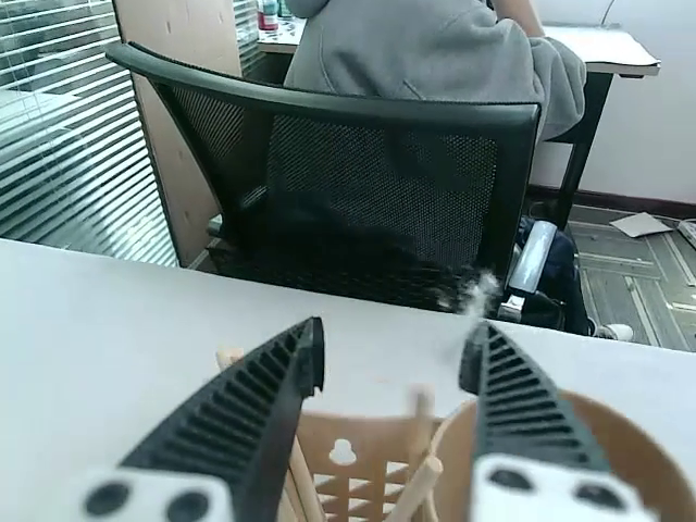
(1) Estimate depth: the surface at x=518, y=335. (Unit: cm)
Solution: 44.5 centimetres.
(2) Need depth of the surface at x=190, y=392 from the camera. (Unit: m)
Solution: 0.398 metres.
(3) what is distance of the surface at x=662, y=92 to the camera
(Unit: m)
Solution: 1.806 metres.
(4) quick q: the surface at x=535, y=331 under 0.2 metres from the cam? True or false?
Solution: False.
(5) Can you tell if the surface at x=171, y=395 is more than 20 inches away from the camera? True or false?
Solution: False.
